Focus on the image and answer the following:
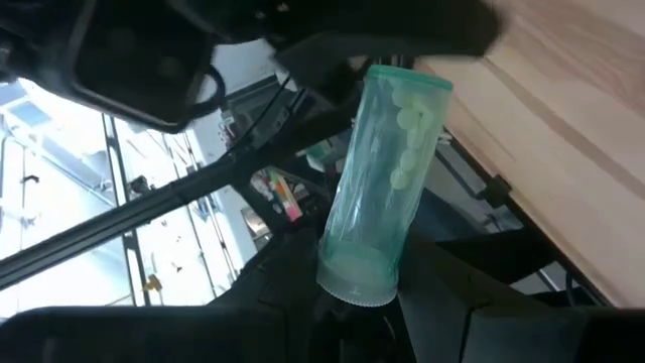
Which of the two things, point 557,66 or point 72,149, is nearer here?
point 557,66

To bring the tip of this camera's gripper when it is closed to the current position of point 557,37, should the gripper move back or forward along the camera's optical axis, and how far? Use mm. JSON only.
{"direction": "forward", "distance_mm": 175}

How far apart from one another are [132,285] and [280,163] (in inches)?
97.14

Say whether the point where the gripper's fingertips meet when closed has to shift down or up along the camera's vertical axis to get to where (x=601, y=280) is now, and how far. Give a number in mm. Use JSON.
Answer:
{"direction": "down", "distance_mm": 85}

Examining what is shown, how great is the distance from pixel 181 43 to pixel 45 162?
9.499 ft

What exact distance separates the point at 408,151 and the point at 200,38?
87 mm

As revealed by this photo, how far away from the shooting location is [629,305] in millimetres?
333

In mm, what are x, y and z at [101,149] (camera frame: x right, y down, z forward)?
(-1811, -284, 2662)

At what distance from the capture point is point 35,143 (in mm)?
2207

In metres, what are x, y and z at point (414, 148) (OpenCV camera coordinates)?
(0.024, -0.009, 0.086)

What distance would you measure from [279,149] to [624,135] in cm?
36.8

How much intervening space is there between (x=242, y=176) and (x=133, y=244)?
249.1cm

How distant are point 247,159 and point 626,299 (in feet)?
1.50

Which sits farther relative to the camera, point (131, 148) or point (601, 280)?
point (131, 148)

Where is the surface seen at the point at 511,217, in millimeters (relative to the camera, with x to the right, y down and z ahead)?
(259, 45, 451)

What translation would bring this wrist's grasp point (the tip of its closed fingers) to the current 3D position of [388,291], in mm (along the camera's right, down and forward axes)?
(8, 11, -17)

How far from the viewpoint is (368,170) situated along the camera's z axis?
0.291 feet

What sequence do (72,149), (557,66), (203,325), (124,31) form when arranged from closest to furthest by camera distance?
(203,325)
(124,31)
(557,66)
(72,149)

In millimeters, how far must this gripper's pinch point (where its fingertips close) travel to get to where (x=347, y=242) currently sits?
18

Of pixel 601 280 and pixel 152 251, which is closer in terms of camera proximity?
pixel 601 280

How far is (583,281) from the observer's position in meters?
0.37

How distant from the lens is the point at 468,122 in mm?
453

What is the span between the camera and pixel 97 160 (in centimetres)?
264.4

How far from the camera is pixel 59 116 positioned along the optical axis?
7.451 feet

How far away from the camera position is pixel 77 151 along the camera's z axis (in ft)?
8.14

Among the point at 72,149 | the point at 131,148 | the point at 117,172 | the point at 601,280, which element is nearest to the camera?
the point at 601,280

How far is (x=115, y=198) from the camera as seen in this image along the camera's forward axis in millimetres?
2622
